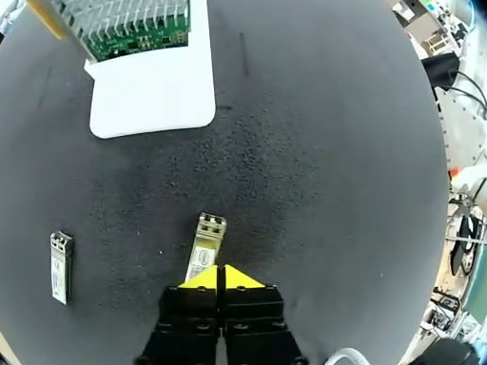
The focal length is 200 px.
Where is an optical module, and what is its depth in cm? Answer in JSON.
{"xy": [207, 240], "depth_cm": 10.8}
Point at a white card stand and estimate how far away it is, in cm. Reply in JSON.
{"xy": [153, 102], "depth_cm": 10.8}
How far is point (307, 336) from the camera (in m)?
0.123
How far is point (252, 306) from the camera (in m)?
0.076
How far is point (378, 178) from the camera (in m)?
0.128
